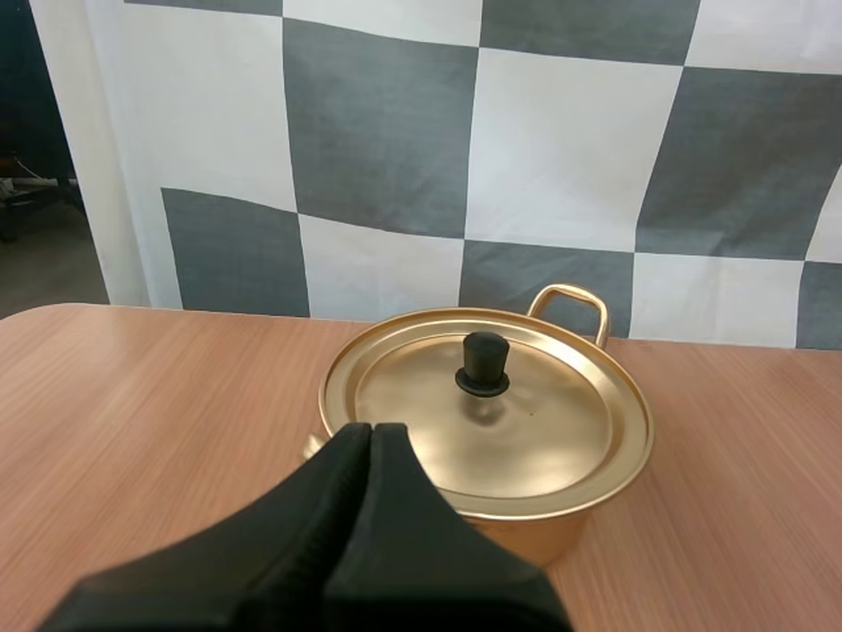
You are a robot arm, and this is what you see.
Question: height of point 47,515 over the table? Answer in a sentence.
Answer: It's 0.0 cm up.

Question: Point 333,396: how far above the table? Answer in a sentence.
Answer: It's 7.0 cm up.

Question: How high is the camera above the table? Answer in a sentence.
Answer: The camera is at 23.4 cm.

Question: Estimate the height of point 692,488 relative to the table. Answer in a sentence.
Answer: Its height is 0.0 cm.

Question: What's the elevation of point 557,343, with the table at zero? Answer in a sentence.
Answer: Its height is 6.9 cm.

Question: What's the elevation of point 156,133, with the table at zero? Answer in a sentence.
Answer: Its height is 13.9 cm.

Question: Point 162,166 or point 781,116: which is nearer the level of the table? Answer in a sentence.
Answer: It's point 162,166.

